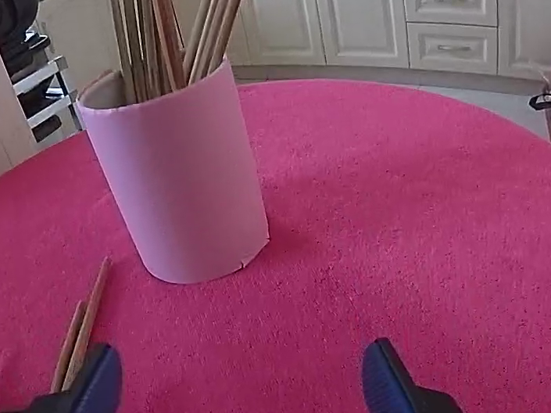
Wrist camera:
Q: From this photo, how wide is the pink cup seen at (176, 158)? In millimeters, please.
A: 77 mm
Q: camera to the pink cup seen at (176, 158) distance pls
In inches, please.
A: 8.8 in
